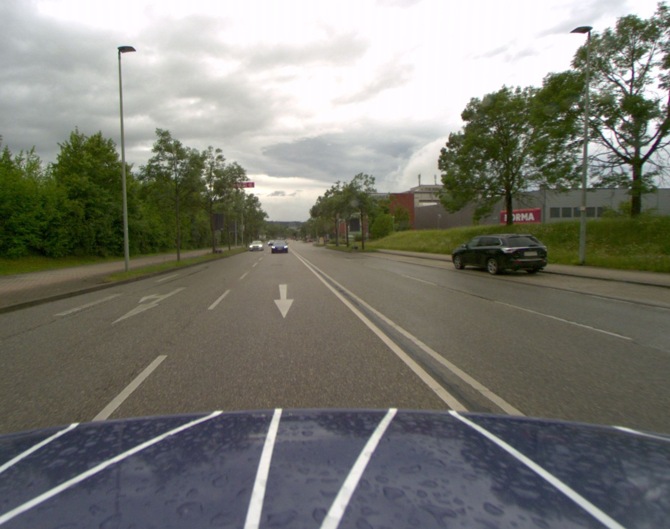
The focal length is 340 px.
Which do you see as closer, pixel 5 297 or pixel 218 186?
pixel 5 297

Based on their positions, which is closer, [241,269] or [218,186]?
[241,269]

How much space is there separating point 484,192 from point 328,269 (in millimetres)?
19497

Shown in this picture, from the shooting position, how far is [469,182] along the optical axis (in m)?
28.3

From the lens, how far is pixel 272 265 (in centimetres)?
2030

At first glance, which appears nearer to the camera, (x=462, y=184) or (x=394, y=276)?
(x=394, y=276)

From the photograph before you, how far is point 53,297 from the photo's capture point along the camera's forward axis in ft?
29.2

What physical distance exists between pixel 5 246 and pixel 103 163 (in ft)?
34.1

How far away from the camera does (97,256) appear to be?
74.6ft

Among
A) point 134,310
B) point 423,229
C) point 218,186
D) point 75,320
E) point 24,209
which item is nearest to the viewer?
point 75,320

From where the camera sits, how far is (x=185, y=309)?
310 inches

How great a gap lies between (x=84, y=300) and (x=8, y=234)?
39.0 ft

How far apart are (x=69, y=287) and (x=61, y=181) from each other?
1624cm

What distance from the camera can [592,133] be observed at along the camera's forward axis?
20499mm

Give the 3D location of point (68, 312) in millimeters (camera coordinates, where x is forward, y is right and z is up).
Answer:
(7577, -6669, -1225)

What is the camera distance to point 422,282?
13.0 metres

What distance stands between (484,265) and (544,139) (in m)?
12.8

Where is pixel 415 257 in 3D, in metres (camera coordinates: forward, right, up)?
(27.86, 5.95, 0.65)

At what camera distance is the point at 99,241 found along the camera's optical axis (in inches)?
878

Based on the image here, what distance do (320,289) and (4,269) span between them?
52.0 ft

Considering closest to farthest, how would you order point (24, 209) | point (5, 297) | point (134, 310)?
point (134, 310), point (5, 297), point (24, 209)

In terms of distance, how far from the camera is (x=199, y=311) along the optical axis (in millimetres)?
7632

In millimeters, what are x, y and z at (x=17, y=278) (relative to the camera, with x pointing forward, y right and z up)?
(12185, -13196, -626)
